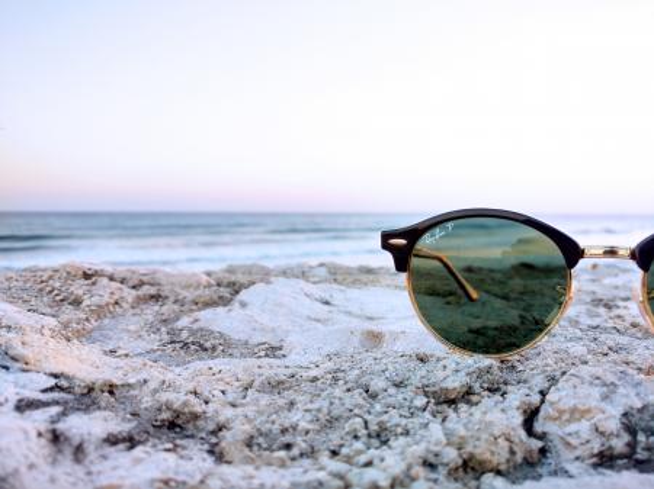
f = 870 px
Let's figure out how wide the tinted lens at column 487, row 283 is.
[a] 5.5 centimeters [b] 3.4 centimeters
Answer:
[a]
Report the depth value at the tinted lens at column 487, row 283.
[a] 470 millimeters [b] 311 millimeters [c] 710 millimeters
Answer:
[b]
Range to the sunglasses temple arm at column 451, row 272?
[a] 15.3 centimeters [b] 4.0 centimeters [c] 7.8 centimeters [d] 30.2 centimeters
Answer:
[d]
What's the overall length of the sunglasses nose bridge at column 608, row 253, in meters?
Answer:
0.017 meters.
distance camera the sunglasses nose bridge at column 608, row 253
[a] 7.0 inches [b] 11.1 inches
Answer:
[b]
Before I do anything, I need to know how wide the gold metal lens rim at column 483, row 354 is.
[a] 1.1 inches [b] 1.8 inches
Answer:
[b]
